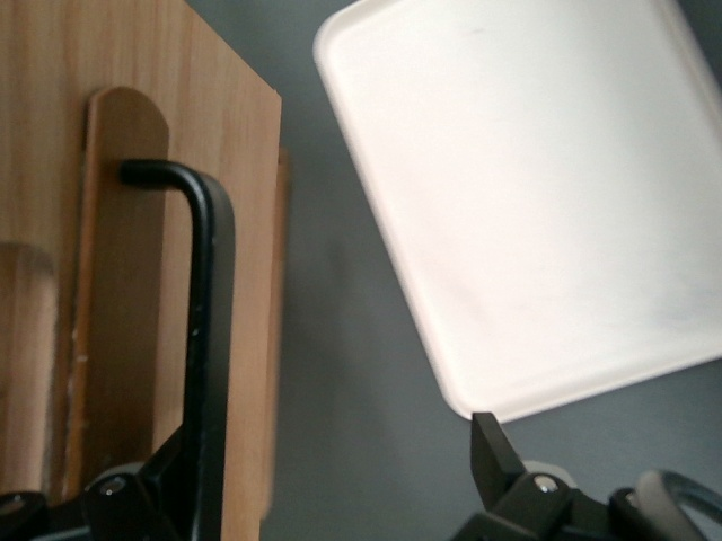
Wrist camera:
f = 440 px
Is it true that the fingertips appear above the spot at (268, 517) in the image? yes
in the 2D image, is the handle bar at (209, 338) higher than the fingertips yes
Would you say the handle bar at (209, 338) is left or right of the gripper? left
